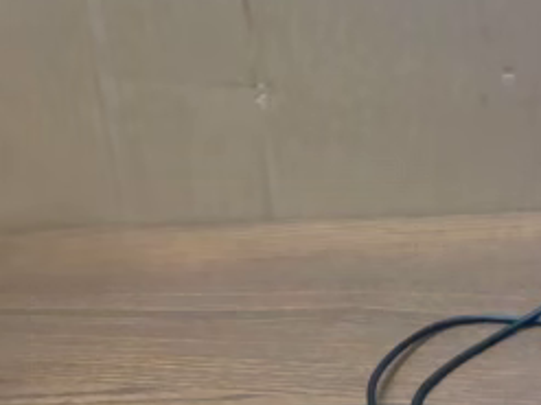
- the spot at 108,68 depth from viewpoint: 64.3 cm
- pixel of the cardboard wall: 344,42
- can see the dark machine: false
